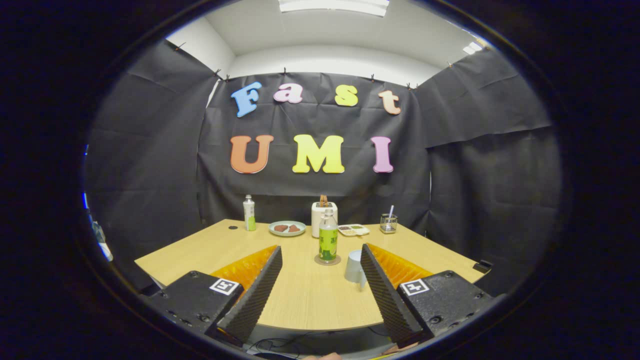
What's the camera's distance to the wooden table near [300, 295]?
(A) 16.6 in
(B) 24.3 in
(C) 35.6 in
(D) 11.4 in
D
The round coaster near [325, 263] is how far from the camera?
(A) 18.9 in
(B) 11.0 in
A
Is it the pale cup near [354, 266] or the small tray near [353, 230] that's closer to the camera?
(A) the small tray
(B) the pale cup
B
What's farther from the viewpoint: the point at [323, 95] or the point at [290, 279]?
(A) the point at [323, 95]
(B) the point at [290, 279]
A
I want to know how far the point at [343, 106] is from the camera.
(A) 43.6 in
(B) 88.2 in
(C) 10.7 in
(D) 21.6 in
A
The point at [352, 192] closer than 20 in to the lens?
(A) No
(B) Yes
A
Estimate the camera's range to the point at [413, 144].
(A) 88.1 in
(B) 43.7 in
B
